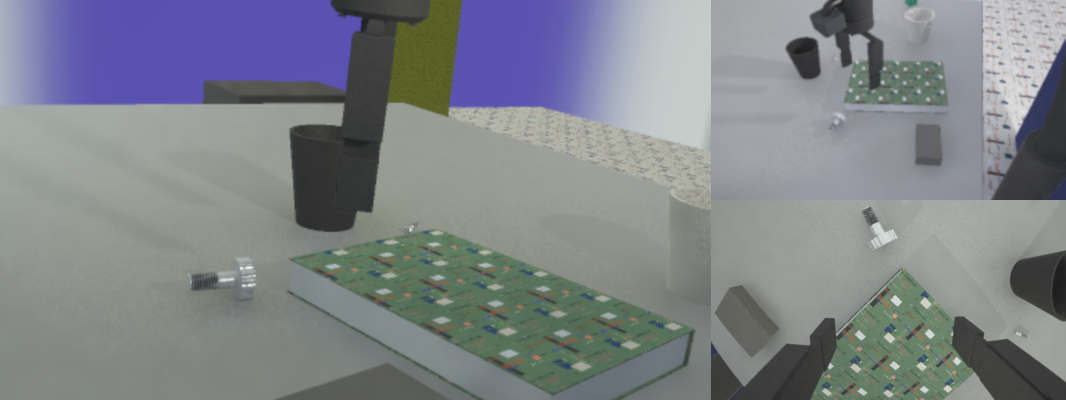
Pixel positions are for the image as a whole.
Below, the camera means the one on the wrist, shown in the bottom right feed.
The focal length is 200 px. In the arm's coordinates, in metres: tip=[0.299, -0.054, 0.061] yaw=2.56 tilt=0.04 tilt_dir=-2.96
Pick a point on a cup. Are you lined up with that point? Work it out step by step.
Cup: pixel (1039, 281)
Where the gripper would land: (889, 312)
Offset right in the image ≈ 0.150 m
Offset up in the image ≈ 0.034 m
Image right, in the arm's axes = (cos(yaw), sin(yaw)) = (cos(2.56), sin(2.56)) = (-0.836, 0.549)
Image up, in the arm's axes = (-sin(yaw), cos(yaw)) = (-0.549, -0.836)
Move = offset right × image right + offset up × image up = 0.150 × (-0.836, 0.549) + 0.034 × (-0.549, -0.836) = (-0.144, 0.054) m
Goal = tip + move = (0.299, -0.054) + (-0.144, 0.054) = (0.155, 0.000) m
Length of the move = √((-0.144)² + 0.054²) = 0.154 m
Lined up (within 0.02 m)? 0.154 ≥ 0.02, so no
